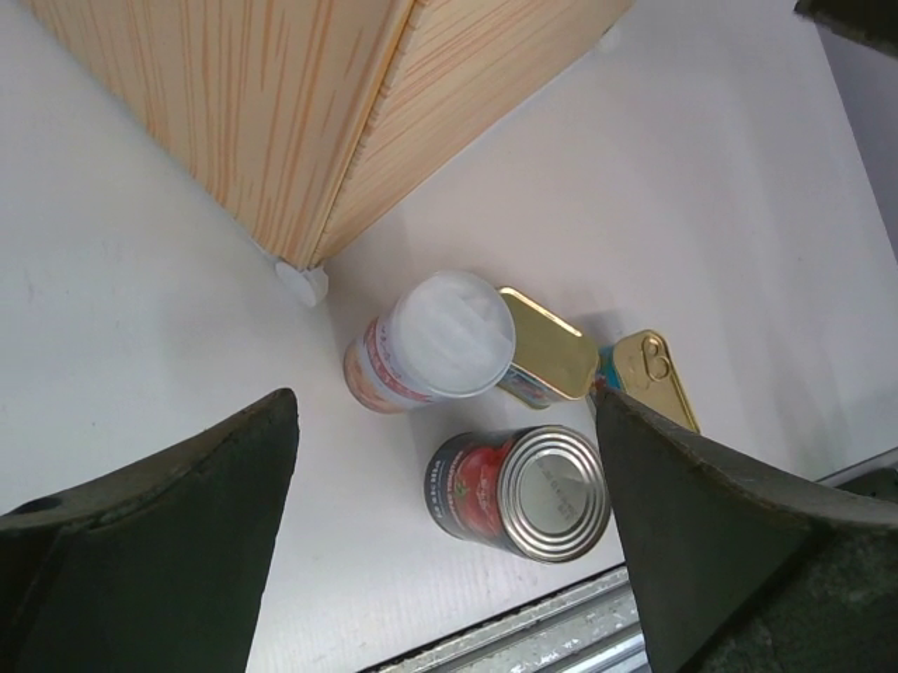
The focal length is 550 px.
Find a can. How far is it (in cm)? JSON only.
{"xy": [519, 491], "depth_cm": 28.5}
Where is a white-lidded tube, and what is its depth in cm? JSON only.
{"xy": [444, 344], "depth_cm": 26.7}
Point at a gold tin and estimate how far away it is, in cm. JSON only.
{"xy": [556, 358], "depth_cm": 37.7}
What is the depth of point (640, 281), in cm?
48.8
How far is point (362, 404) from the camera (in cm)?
36.4
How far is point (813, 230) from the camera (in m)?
0.607
